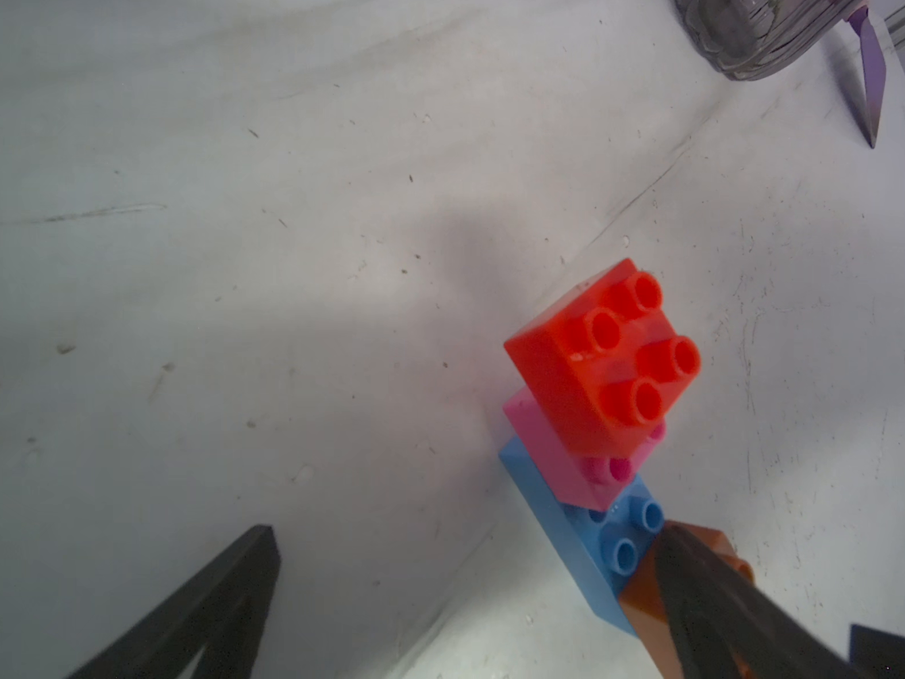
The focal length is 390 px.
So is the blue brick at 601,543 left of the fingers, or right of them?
right
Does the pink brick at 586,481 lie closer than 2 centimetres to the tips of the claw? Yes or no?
no
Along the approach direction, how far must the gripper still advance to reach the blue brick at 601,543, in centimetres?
1.5
